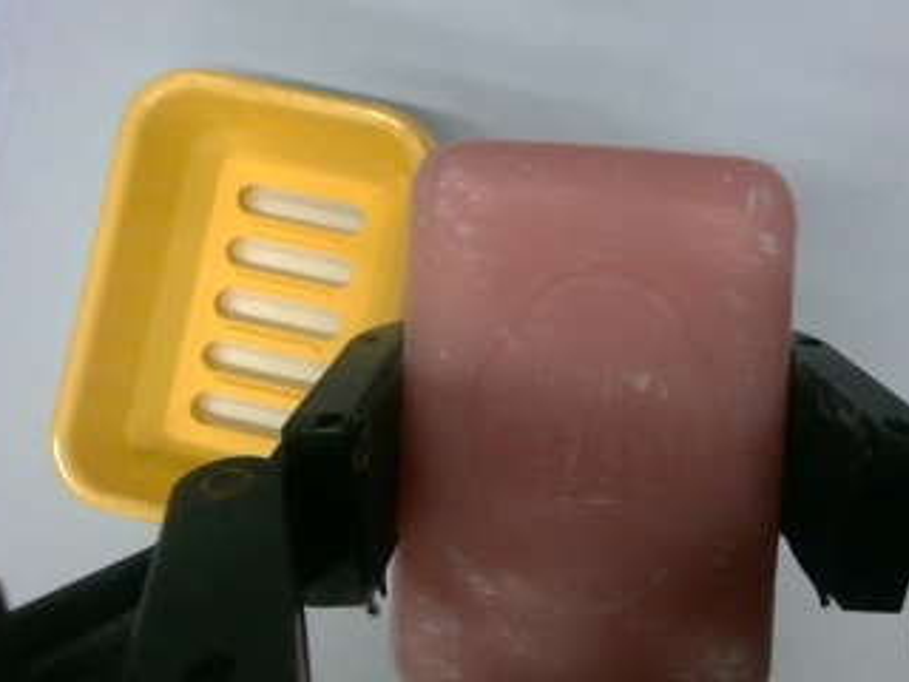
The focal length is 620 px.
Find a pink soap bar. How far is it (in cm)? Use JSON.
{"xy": [600, 305], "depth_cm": 6.8}
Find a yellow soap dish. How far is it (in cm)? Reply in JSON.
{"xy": [251, 262], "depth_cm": 19.8}
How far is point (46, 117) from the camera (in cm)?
21.2
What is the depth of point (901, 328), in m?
0.206
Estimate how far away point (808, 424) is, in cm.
7.7
